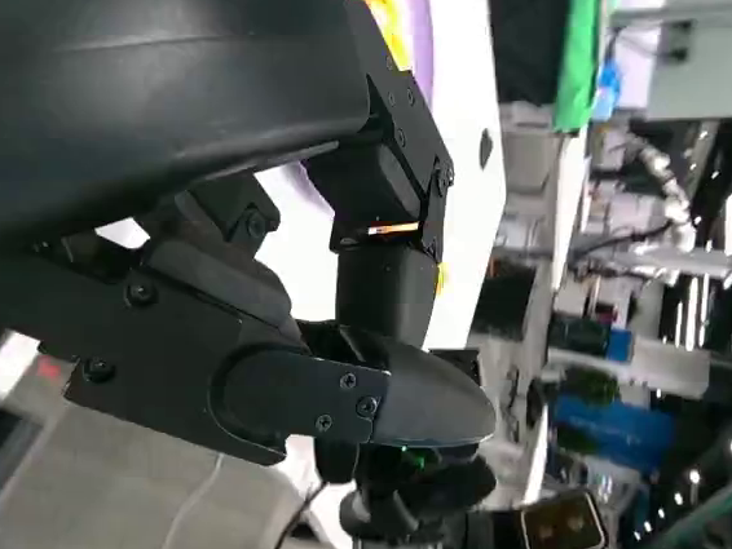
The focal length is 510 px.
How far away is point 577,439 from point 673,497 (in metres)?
0.85

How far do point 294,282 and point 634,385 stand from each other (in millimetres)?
5034

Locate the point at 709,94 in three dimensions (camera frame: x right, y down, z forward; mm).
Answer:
(849, -447, 1217)

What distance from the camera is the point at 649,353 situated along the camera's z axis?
4.49 metres

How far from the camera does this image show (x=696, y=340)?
4356mm

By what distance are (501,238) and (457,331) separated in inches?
75.73

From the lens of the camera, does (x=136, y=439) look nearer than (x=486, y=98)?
No

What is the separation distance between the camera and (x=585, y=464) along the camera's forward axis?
4602 mm

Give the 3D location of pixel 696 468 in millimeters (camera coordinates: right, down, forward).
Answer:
(2652, 1565, 4015)

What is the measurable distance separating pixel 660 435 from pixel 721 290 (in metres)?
1.39

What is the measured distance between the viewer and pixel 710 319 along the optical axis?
14.258 ft

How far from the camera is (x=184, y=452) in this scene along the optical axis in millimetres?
1379

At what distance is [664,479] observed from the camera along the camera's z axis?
428.8 cm

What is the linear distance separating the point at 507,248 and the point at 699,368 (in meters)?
2.98

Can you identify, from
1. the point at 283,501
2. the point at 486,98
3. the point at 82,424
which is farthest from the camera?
the point at 283,501

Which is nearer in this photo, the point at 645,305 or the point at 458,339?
the point at 458,339

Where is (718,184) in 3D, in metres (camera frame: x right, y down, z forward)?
(3.451, -0.891, 4.842)

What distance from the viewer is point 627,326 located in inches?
183.40

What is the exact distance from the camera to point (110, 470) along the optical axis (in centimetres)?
117.3

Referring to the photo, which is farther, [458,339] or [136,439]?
[136,439]

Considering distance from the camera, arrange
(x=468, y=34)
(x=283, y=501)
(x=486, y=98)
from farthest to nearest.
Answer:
(x=283, y=501), (x=486, y=98), (x=468, y=34)

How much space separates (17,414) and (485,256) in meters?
0.89

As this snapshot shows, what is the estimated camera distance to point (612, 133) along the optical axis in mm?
2401
